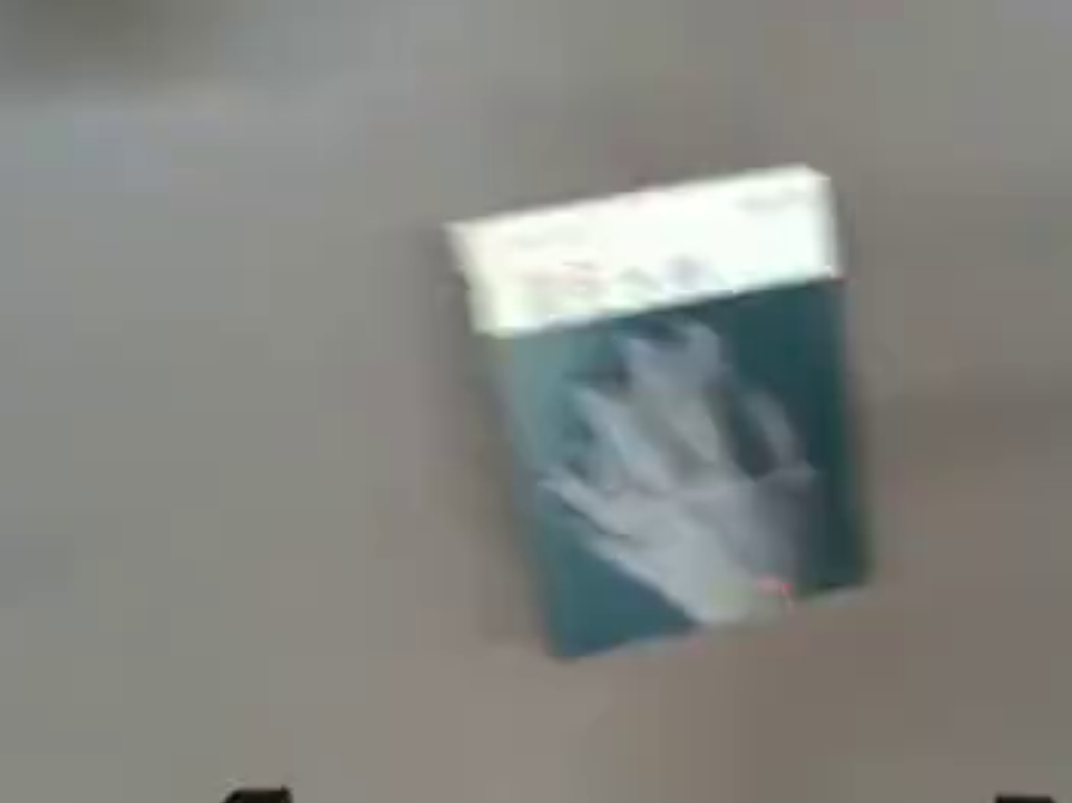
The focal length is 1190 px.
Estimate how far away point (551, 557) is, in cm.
55.3
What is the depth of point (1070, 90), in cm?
55.6
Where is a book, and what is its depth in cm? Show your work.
Location: (658, 322)
Edge pixels: (636, 194), (723, 625)
Apparent size = √((723 - 636)² + (625 - 194)²) = 440 px
Physical size ≈ 21.1 cm
Distance from the camera = focal length × physical size / apparent size = 1190 × 21.1 / 440 = 57.1 cm
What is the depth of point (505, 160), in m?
0.55
